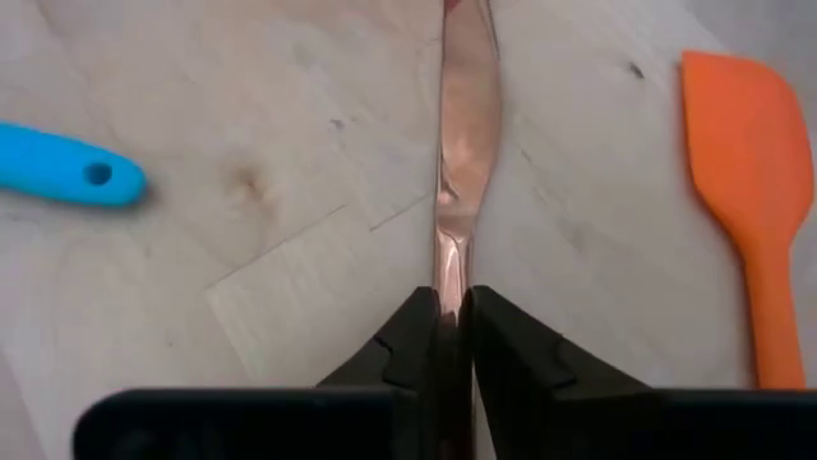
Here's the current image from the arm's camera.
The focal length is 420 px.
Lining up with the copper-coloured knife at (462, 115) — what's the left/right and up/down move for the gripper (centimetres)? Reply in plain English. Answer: Just 0.5 cm right and 4.5 cm up.
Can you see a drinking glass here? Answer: No, there's no drinking glass.
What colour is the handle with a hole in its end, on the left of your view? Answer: The handle is bright blue.
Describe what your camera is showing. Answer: A shiny copper-toned knife is between the black gripper fingers over a pale wood-look surface, with a blue handle to the left and an orange spatula to the right.
